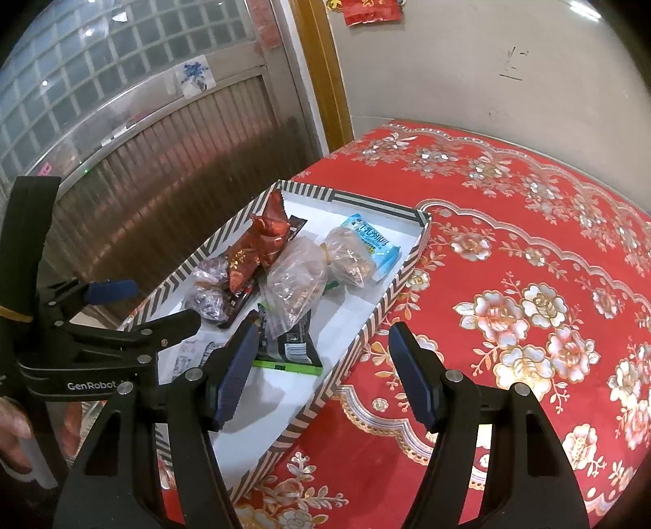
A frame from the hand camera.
Query: Range to the spot at (363, 416)?
Result: 16.3 cm.
Query: Please estimate how far the spot at (220, 454) lies from the spot at (489, 269).
Result: About 31.0 cm, straight-line.
Query: The spot at (187, 138) or the spot at (523, 246): which one is nearer the camera?
Result: The spot at (523, 246) is the nearer one.
Query: Is the spot at (489, 269) more in the foreground than the spot at (220, 454)? Write 1 for yes and 0 for no.
Result: 0
Query: So how far is the spot at (486, 350) from the spot at (320, 242)?
Result: Close to 21.3 cm.
